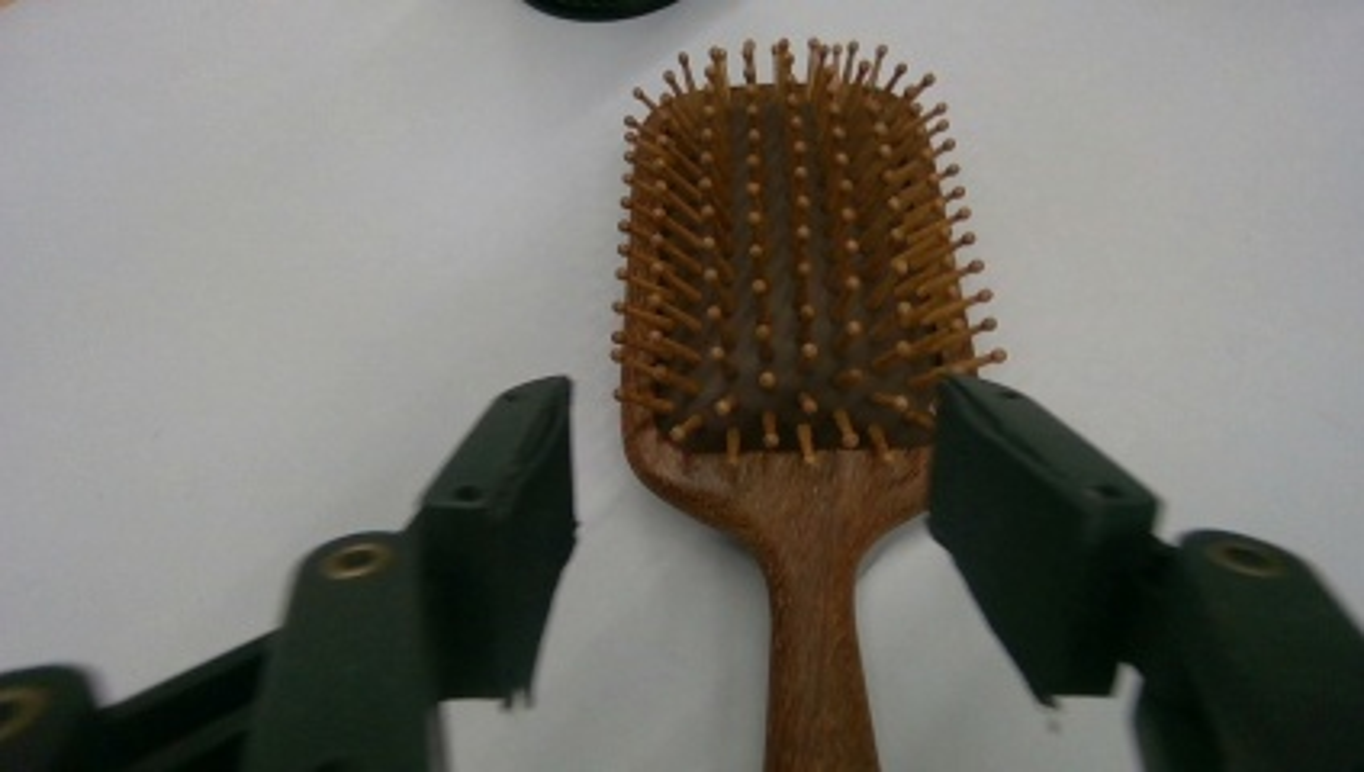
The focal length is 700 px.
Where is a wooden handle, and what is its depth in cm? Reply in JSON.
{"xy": [821, 738], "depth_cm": 12.7}
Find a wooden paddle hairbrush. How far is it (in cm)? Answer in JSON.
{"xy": [792, 339], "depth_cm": 15.6}
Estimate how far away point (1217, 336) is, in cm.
17.6
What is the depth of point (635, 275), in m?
0.167
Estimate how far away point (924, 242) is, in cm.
16.3
